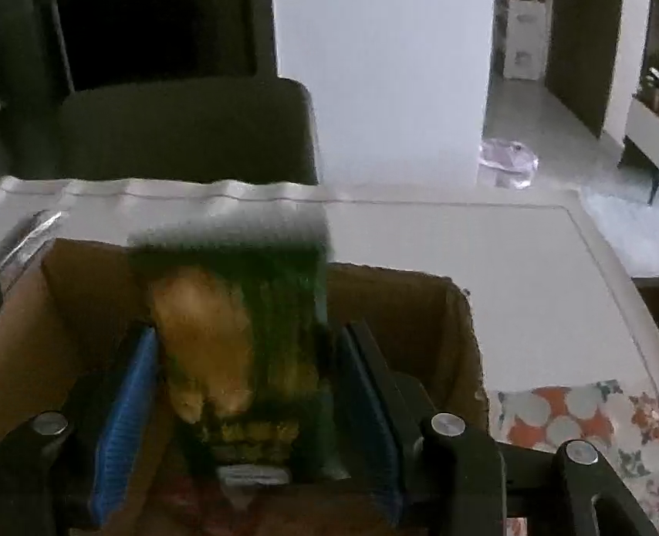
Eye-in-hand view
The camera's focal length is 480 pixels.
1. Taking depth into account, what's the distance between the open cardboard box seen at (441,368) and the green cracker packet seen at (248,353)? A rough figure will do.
I'd say 133 mm.
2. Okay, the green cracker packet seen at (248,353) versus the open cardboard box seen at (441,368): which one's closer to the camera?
Pretty sure it's the green cracker packet.
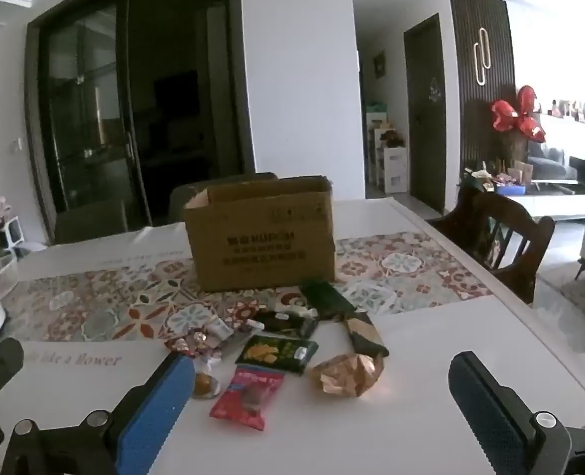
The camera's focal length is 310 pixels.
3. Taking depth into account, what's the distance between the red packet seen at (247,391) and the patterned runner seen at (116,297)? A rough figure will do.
I'd say 396 mm.
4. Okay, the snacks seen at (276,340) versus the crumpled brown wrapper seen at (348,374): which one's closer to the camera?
Pretty sure it's the crumpled brown wrapper.
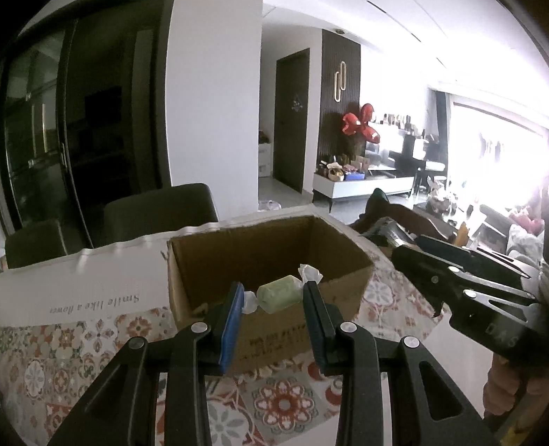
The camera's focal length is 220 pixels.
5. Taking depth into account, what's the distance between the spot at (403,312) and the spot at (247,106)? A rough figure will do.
I'd say 1354 mm.
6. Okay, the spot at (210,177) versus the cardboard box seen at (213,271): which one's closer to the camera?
Pretty sure it's the cardboard box seen at (213,271).
